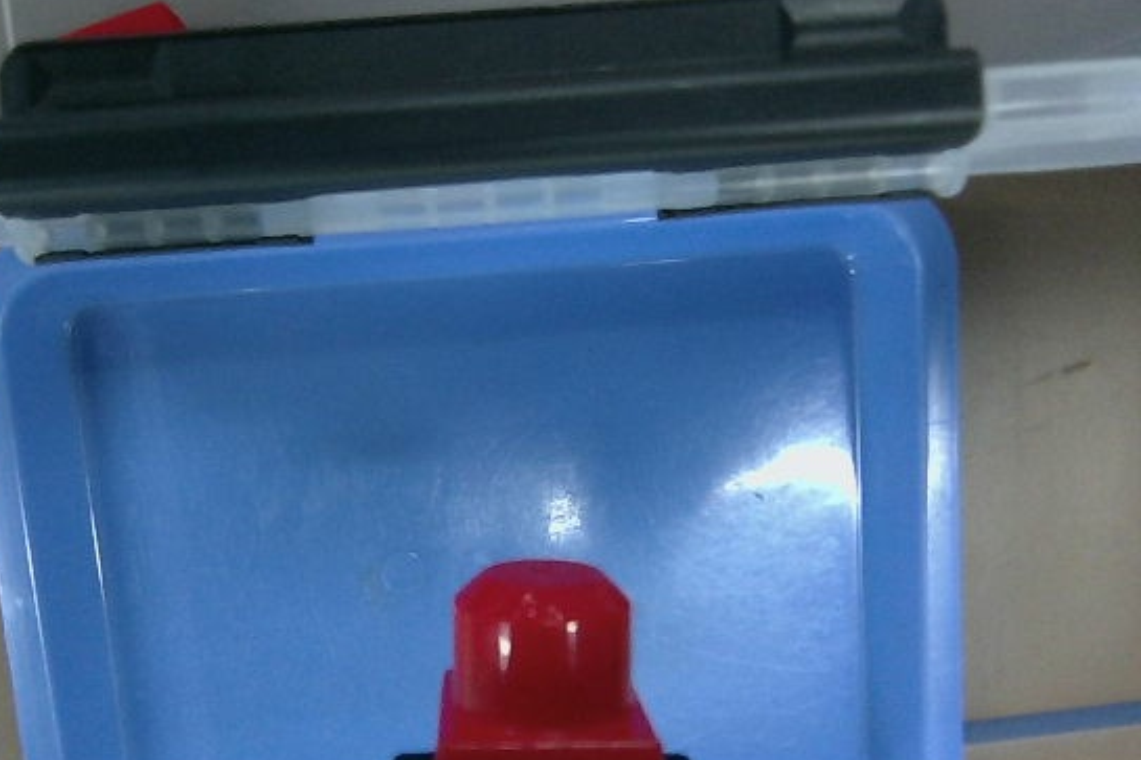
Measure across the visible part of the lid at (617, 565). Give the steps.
Physical size ≈ 33.4 cm
Edges: (2, 599), (957, 547)
Apparent size = √((957 - 2)² + (599 - 547)²) = 956 px
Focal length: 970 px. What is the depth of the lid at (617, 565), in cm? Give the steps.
Distance from the camera = focal length · physical size / apparent size = 970 · 33.4 / 956 = 33.9 cm
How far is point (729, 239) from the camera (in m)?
0.344
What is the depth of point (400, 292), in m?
0.343
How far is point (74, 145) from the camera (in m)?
0.171
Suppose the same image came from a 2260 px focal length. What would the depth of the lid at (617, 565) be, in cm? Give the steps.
Distance from the camera = focal length · physical size / apparent size = 2260 · 33.4 / 956 = 79.0 cm
